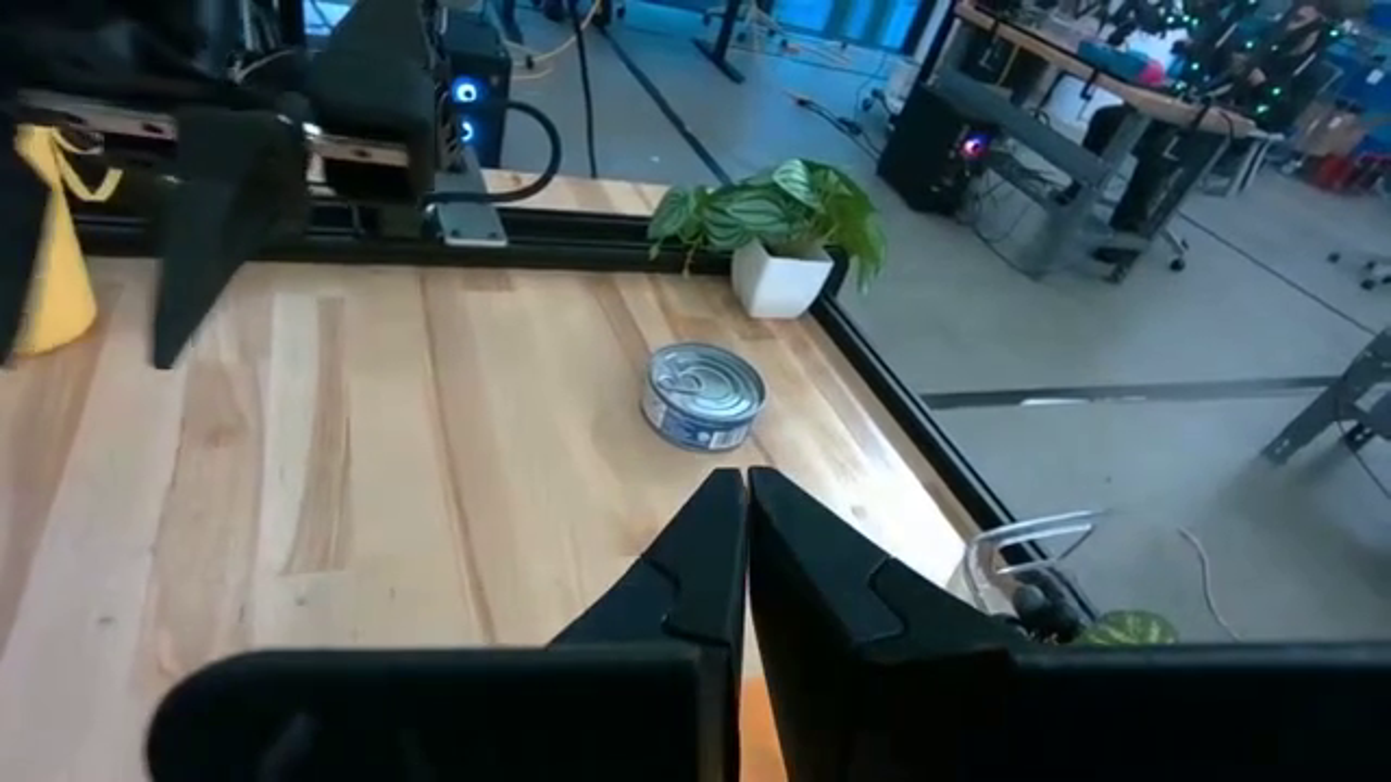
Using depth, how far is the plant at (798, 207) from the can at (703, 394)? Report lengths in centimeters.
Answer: Roughly 18.5 cm
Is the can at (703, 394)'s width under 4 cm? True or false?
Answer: False
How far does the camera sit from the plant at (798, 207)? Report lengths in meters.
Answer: Roughly 0.568 m
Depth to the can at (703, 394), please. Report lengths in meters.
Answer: Roughly 0.490 m
